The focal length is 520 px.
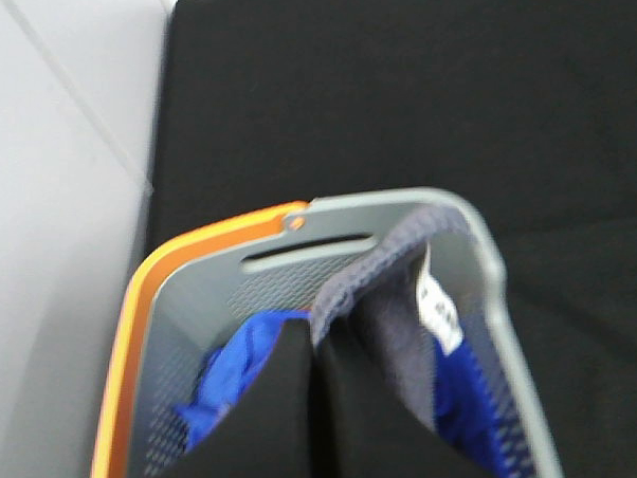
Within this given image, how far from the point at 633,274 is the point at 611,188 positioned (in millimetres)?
102

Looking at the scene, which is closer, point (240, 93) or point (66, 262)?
point (66, 262)

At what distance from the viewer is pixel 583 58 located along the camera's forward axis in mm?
669

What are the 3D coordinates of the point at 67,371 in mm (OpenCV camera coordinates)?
(-241, 127, 507)

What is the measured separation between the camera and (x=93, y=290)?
564 mm

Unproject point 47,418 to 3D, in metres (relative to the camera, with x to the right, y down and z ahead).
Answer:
(-0.244, 0.161, 0.476)

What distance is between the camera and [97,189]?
593 mm

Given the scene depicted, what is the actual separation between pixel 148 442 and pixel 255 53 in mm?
596

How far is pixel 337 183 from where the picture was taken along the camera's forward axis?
0.637 m

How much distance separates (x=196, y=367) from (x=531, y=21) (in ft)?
2.062

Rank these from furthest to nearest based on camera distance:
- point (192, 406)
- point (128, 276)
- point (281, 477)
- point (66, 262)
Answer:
point (128, 276) → point (66, 262) → point (192, 406) → point (281, 477)

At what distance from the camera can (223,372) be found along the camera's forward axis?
17.71 inches

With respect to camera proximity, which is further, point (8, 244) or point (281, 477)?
point (8, 244)

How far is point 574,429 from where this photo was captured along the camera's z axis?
0.465m

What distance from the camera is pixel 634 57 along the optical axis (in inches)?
25.79

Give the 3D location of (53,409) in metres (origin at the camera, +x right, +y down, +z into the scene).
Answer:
(-0.242, 0.156, 0.484)

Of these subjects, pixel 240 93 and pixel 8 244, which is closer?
pixel 8 244

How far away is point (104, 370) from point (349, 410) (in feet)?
1.803

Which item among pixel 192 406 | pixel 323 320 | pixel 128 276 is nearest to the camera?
pixel 323 320

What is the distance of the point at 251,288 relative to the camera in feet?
1.519

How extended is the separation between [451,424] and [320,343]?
0.353 m

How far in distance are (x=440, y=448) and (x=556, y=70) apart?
70.4cm

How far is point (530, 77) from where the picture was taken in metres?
0.668
